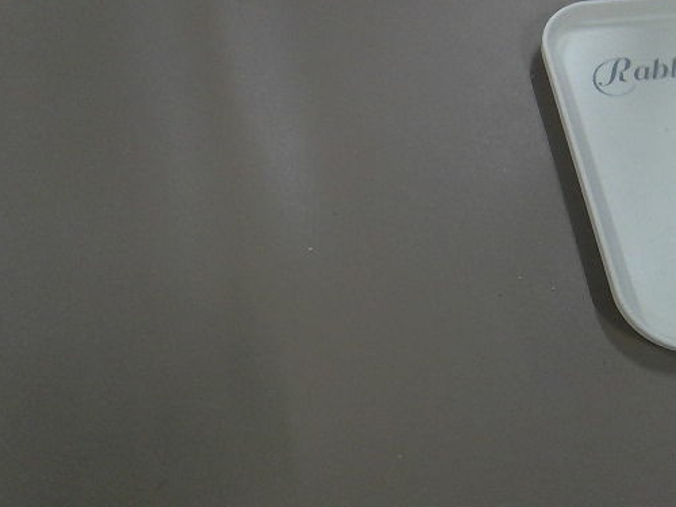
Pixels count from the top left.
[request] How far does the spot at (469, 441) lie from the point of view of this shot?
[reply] 28.6 centimetres
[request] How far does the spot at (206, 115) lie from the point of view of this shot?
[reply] 36.6 centimetres
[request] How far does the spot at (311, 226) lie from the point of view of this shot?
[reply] 33.5 centimetres
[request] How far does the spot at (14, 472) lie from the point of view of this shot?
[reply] 28.8 centimetres
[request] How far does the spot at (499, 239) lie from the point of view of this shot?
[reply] 32.8 centimetres
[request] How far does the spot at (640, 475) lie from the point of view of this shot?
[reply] 27.7 centimetres
